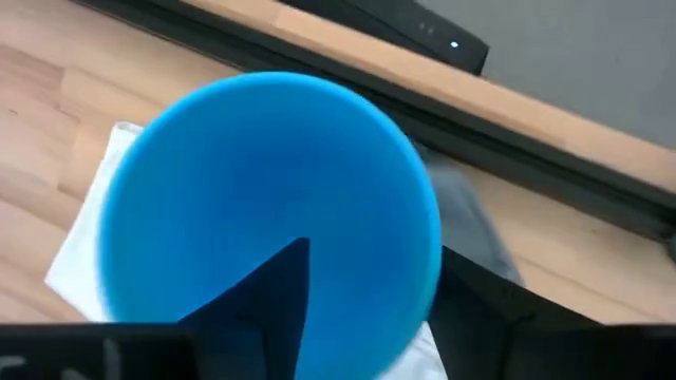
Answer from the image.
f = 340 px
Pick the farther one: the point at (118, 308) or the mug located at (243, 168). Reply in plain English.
That would be the mug located at (243, 168).

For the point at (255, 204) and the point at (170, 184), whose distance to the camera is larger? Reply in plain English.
Farther: the point at (255, 204)

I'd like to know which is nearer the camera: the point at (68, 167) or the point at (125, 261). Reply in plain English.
The point at (125, 261) is the nearer one.

